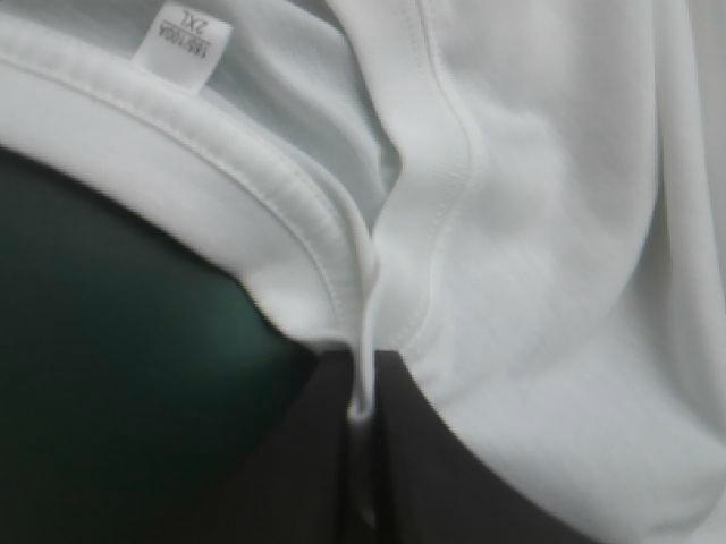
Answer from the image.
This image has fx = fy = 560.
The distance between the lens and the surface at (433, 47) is one hundred twenty-seven millimetres.
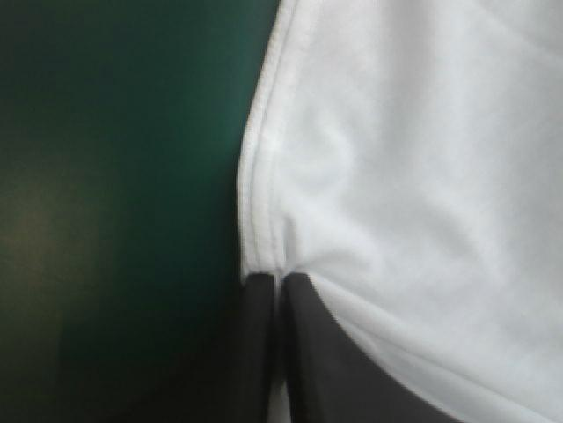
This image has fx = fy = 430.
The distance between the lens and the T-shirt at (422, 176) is one hundred thirty-five millimetres.
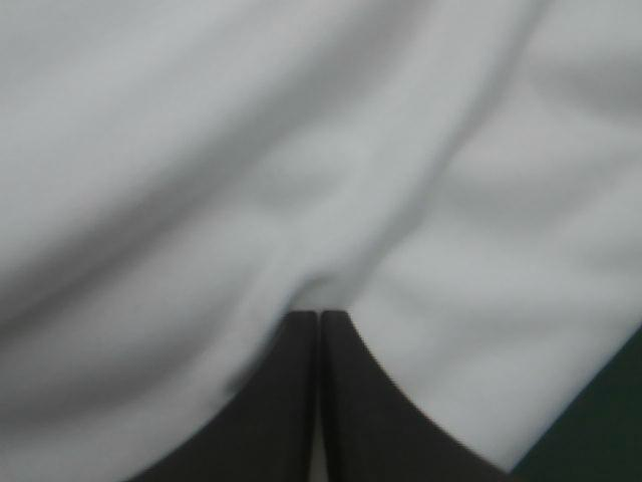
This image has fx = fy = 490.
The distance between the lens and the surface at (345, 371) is eighty-eight millimetres.
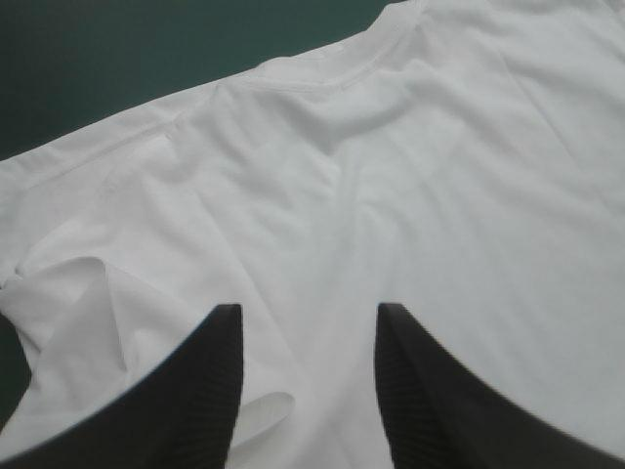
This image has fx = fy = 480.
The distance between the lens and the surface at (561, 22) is three hundred eighty-six millimetres.
